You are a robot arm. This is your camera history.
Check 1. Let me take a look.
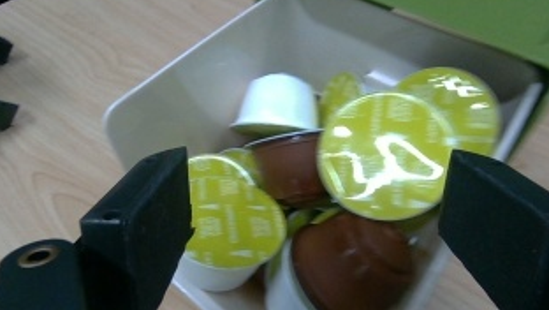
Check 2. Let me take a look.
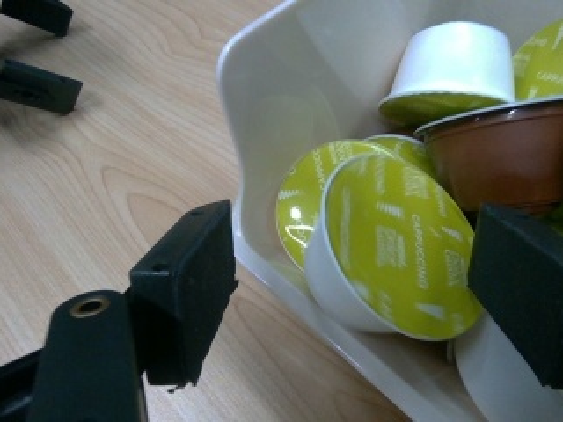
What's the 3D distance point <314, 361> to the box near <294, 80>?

Around 11.1 cm

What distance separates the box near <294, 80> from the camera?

Around 11.6 cm

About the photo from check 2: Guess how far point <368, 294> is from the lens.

Around 10.0 cm

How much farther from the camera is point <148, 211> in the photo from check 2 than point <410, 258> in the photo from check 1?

6.9 cm

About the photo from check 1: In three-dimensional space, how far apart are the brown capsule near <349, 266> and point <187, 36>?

Around 30.8 cm

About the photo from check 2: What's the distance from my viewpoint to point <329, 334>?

Around 11.0 cm

